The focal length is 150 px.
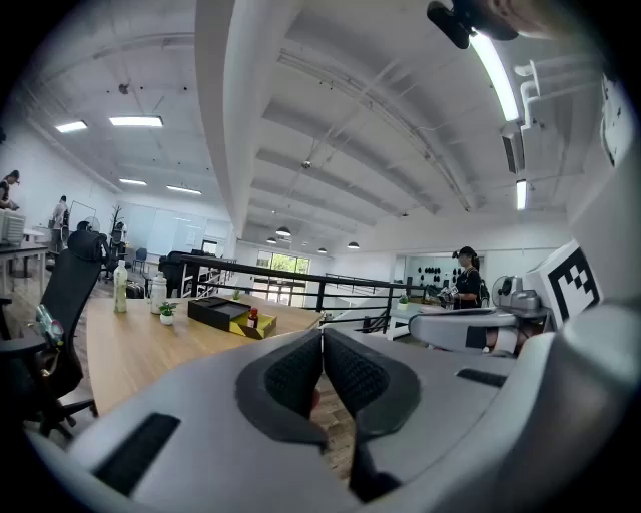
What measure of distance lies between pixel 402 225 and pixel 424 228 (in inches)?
33.71

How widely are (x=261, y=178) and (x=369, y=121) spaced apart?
3387 millimetres

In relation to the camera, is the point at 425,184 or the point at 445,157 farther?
the point at 425,184

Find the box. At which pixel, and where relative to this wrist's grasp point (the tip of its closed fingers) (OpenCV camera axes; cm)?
[222, 313], offset (-42.4, 18.7, 44.6)

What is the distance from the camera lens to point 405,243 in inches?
208.95

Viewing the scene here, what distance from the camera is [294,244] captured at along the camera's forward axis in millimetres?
6070

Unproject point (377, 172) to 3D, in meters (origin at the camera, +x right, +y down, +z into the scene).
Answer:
(1.302, -1.942, 3.111)

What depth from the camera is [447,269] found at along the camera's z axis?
192.96 inches

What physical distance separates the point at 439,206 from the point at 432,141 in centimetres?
318.6

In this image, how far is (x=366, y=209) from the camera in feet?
17.99

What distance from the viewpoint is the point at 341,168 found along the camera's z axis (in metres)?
3.51

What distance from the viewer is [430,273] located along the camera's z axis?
17.189ft

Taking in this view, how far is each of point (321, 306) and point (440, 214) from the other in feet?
18.04

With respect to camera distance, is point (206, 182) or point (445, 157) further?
point (206, 182)

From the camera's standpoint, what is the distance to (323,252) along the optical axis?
6.38m

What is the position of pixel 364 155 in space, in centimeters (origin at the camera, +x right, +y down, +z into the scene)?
(94.2, -219.8, 286.2)

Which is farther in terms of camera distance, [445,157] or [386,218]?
[386,218]

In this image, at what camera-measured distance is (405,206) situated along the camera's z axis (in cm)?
489.3
